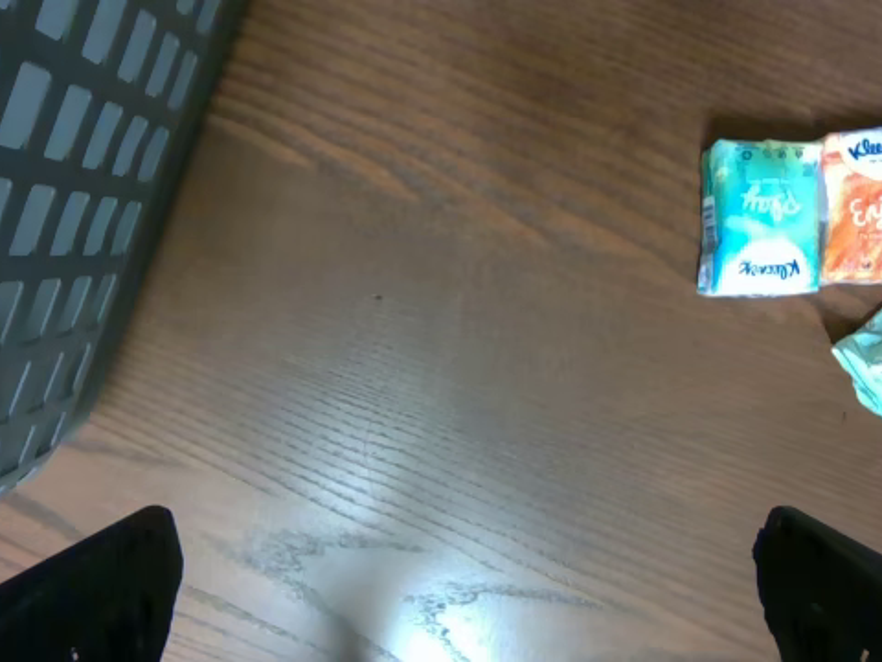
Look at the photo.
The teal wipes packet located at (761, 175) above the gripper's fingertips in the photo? Yes
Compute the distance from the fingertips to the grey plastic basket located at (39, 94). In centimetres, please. About 19.1 centimetres
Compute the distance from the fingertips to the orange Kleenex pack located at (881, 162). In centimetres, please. About 29.5 centimetres
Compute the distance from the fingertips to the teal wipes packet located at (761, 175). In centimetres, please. About 25.9 centimetres
